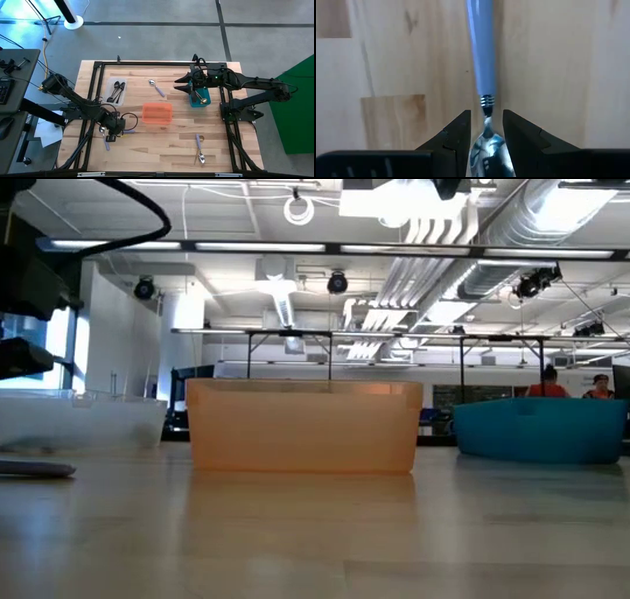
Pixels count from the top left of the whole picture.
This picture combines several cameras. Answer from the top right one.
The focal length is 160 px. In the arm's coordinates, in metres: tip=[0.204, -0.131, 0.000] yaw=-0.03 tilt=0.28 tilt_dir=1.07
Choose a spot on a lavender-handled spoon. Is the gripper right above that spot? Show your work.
Lavender-handled spoon: at (483, 74)
Spot straight below the gripper: (485, 114)
Gap right in the image ≈ -0.004 m
Gap up in the image ≈ 0.030 m
Image right, in the arm's axes = (cos(yaw), sin(yaw)) = (cos(-0.03), sin(-0.03)) = (1.000, -0.030)
Image up, in the arm's axes = (-sin(yaw), cos(yaw)) = (0.030, 1.000)
Move = gap right × image right + gap up × image up = -0.004 × (1.000, -0.030) + 0.030 × (0.030, 1.000) = (-0.003, 0.030) m
New position = tip + move = (0.204, -0.131) + (-0.003, 0.030) = (0.201, -0.101) m
Distance to move = √((-0.003)² + 0.030²) = 0.030 m
Lined up (within 0.02 m)? 0.030 ≥ 0.02, so no
